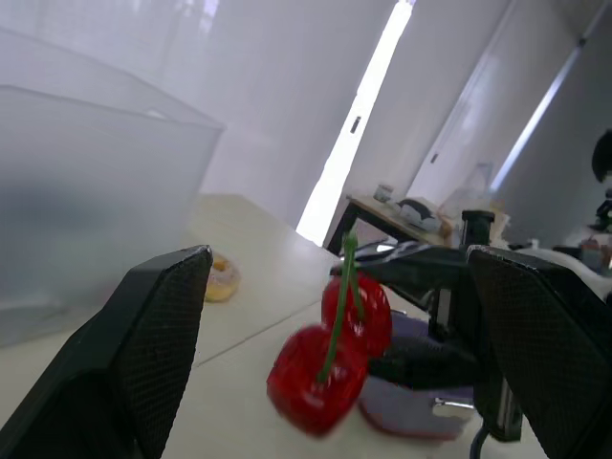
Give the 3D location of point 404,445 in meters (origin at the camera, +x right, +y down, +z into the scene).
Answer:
(0.105, 0.231, 0.400)

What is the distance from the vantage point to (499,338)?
85mm

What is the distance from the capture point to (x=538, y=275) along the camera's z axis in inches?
2.85

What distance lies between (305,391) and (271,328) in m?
0.40

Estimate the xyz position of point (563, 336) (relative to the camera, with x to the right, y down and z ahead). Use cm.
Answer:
(4.4, 1.8, 6.4)

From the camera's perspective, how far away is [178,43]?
0.75 meters

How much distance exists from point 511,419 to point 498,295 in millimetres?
102

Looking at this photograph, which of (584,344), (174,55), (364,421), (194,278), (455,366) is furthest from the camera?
(174,55)

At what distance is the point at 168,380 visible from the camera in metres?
0.07

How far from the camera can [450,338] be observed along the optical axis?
17.3 centimetres

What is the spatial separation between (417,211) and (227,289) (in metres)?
1.08

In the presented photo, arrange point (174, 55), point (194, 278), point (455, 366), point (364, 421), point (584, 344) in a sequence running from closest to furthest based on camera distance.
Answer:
point (584, 344), point (194, 278), point (455, 366), point (364, 421), point (174, 55)

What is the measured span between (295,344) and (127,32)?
2.442 ft

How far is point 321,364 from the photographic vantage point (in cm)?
10.7

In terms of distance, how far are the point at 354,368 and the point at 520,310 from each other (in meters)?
0.05

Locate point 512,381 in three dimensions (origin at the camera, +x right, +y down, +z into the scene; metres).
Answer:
(0.044, 0.032, 0.079)

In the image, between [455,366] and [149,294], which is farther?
[455,366]

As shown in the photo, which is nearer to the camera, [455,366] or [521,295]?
[521,295]

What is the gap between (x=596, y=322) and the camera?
6.1cm

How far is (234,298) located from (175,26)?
55.5 centimetres

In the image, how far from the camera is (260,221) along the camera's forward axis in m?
0.82

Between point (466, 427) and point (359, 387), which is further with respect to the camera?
point (466, 427)

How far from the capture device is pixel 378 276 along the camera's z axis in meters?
0.16
